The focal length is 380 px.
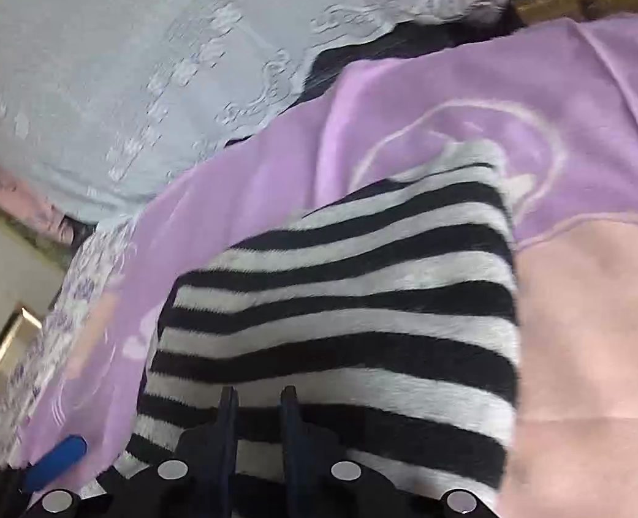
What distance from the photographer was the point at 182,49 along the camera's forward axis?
18.92 inches

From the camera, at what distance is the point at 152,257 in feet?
1.447

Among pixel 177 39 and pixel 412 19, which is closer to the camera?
pixel 412 19

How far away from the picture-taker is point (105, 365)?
1.179 ft

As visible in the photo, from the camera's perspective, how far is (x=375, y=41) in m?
0.420

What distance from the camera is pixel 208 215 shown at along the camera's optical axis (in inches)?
15.98

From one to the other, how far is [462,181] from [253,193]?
0.796 feet

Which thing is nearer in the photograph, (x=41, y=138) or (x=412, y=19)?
(x=412, y=19)

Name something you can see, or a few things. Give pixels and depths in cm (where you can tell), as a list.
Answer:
- purple blanket (626, 132)
- striped sweater (350, 316): 14.4 cm

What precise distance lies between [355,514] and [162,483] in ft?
0.136

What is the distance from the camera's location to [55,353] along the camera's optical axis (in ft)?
1.921

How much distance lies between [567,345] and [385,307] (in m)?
0.076

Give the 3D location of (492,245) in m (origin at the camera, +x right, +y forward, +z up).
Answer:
(0.068, 0.137, 0.007)

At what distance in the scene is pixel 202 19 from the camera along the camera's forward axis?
43.8cm

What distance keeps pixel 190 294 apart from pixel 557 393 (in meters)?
0.204

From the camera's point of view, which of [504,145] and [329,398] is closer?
[329,398]

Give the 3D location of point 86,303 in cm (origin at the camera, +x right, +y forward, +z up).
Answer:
(-46.3, 64.9, -8.1)

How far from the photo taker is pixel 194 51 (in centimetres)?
48.3
